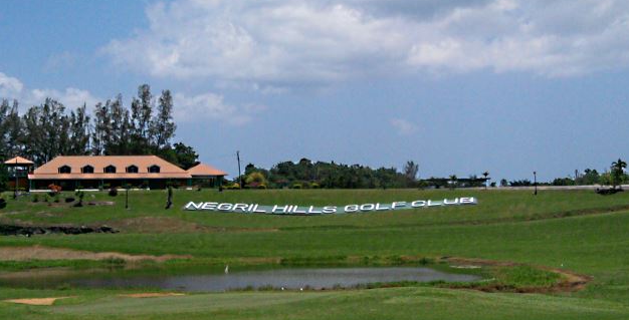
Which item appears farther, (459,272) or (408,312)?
(459,272)

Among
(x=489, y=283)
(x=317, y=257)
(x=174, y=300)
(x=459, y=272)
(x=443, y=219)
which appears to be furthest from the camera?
(x=443, y=219)

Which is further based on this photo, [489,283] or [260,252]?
[260,252]

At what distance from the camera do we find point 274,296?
32.6m

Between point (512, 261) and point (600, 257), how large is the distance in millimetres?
5703

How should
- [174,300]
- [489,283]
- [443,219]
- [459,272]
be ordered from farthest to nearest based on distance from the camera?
[443,219] > [459,272] > [489,283] > [174,300]

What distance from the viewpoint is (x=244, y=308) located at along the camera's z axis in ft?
90.4

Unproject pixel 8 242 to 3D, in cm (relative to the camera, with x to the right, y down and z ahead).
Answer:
(-2632, 709, 6544)

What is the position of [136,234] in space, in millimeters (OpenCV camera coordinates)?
(-17383, 7249, 74336)

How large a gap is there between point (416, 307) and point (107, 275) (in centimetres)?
3164

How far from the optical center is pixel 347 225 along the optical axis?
7835 centimetres

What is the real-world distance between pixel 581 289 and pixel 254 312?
1805 cm

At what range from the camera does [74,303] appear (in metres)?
32.9

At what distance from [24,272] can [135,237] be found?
1499 centimetres

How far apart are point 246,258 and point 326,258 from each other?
6.38 m

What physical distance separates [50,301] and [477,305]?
772 inches

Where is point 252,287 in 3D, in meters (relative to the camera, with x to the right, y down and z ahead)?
(-3.40, 7.03, 42.11)

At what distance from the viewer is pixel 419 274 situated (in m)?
48.7

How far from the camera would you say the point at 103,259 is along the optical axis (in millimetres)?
61065

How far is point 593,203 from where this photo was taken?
3154 inches

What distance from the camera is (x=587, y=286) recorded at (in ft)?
124

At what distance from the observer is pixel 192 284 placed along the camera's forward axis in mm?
45742
